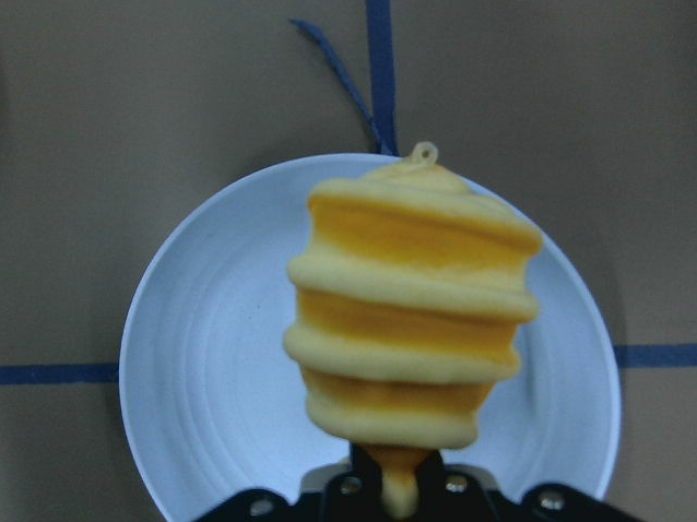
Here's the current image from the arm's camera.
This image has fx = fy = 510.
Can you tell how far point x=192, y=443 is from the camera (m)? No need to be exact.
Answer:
0.23 m.
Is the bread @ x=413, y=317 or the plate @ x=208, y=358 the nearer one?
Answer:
The bread.
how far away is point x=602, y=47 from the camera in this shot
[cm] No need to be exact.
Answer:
19 cm.
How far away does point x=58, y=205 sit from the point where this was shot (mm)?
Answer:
242 mm.
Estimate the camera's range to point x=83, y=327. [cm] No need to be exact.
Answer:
25 cm.
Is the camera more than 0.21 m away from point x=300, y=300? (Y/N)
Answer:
N.
